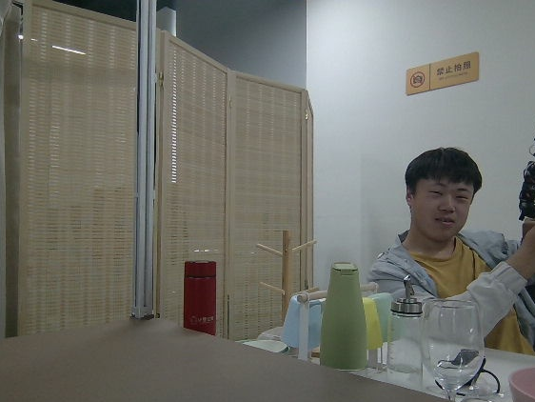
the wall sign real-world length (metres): 0.38
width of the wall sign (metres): 0.14
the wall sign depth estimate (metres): 2.35
